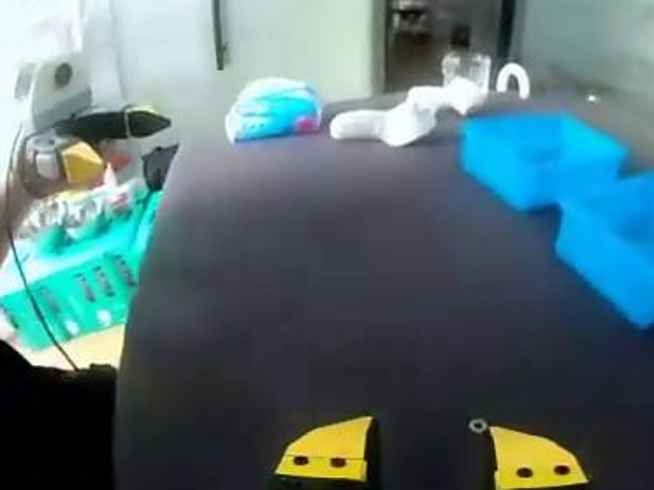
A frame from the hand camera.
- measured depth of point <429, 396> (cm): 18.9
- depth order point <533, 255> vs point <210, 65> - farther: point <210, 65>
- shallower of point <146, 90> and point <607, 383>: point <607, 383>
- point <243, 36> compared to point <438, 403>, nearer: point <438, 403>
